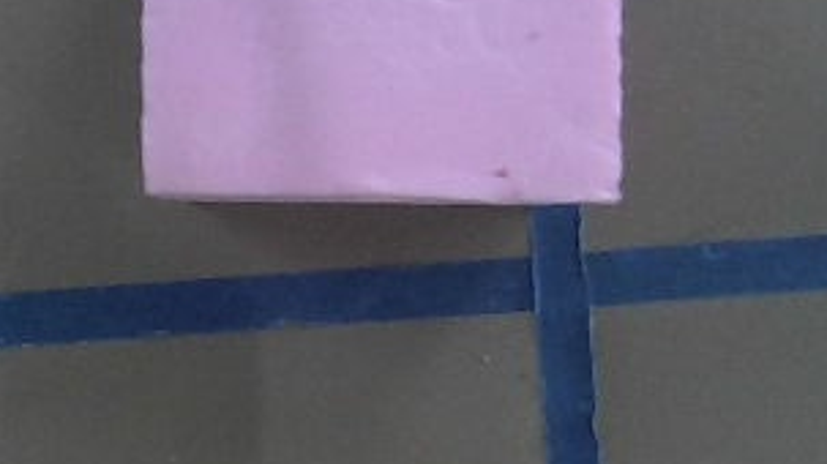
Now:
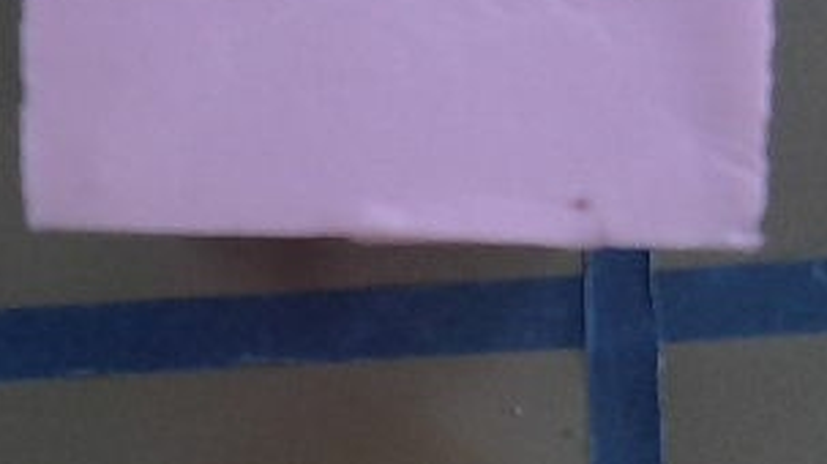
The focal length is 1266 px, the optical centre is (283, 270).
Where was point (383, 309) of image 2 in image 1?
[382, 284]
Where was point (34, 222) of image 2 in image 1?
[148, 190]
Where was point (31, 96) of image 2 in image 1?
[147, 109]
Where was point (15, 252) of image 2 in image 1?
[109, 244]
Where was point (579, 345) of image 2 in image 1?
[530, 308]
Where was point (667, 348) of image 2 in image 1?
[596, 310]
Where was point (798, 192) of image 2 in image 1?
[688, 193]
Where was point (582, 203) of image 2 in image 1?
[504, 172]
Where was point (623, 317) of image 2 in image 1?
[561, 288]
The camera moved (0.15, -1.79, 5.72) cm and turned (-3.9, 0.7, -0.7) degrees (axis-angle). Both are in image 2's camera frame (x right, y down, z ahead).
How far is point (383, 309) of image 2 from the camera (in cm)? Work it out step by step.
Match in image 1: (382, 284)
Lens distortion: small
Corrected for the turn = (382, 284) rotated by (3.9, -0.7, 0.7) degrees = (367, 199)
Shift in y = 199 - 309 = -110 px
Pixels from centre = 199 - 270 = -71 px
Depth = (focal length × move down - pixels from centre × move ahead) / shift = (1266 × (-1.79) - (-71) × 5.72) / (-110) = (-2266.14 - (-406.12)) / (-110) = -1860.02 / (-110) = 16.9 cm
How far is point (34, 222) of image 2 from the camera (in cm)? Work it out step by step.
Match in image 1: (148, 190)
Lens distortion: small
Corrected for the turn = (148, 190) rotated by (3.9, -0.7, 0.7) degrees = (133, 101)
Shift in y = 101 - 222 = -121 px
Pixels from centre = 101 - 270 = -169 px
Depth = (focal length × move down - pixels from centre × move ahead) / shift = (1266 × (-1.79) - (-169) × 5.72) / (-121) = (-2266.14 - (-966.68)) / (-121) = -1299.46 / (-121) = 10.7 cm
